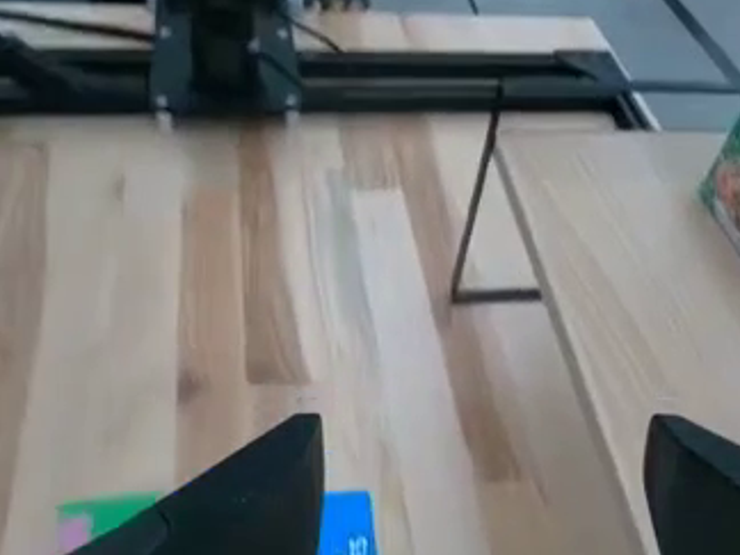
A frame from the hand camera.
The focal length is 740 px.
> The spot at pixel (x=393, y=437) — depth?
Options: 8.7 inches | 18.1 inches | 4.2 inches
18.1 inches
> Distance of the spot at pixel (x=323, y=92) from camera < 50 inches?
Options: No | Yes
Yes
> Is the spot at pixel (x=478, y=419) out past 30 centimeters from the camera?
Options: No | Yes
Yes
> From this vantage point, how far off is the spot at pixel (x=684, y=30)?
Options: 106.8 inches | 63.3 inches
106.8 inches
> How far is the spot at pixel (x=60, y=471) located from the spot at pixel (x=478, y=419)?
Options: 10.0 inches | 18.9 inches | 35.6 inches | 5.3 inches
10.0 inches
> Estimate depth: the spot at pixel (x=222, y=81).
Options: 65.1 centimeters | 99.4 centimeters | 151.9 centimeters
65.1 centimeters
